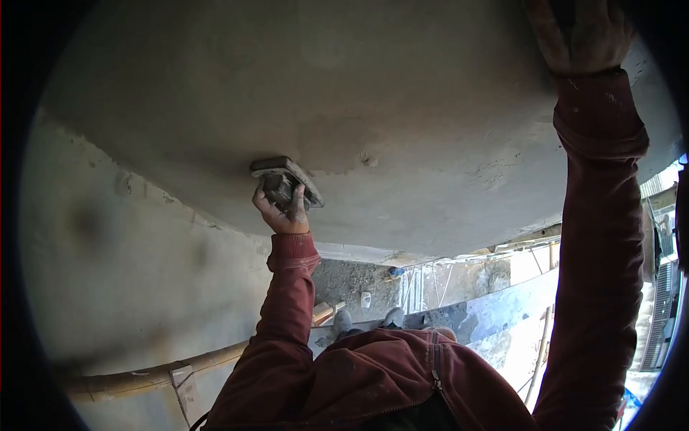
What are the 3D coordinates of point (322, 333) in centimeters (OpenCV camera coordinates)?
(-19.0, 64.3, 112.9)

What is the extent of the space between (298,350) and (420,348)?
188 mm

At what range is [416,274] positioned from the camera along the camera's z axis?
3.600 metres

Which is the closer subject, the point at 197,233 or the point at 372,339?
the point at 372,339

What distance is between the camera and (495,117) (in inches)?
6.92

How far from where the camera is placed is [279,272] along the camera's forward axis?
1.177 ft

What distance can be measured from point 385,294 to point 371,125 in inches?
83.52

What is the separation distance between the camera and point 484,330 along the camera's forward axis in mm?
1172

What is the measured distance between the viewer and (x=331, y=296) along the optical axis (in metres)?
2.111

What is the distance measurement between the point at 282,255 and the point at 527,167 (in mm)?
416

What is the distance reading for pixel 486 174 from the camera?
11.30 inches

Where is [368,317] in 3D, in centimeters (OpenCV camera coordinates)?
(12.7, 98.5, 210.0)

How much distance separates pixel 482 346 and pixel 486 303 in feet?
18.864

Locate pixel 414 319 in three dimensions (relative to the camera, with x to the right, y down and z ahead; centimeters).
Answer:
(35.2, 58.9, 119.1)

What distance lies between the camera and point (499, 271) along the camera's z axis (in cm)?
534.2

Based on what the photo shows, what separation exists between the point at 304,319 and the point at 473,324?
1.309 meters

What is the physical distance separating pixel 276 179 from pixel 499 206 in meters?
0.424

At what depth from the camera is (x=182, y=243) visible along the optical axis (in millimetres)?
571

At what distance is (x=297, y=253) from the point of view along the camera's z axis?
368 mm
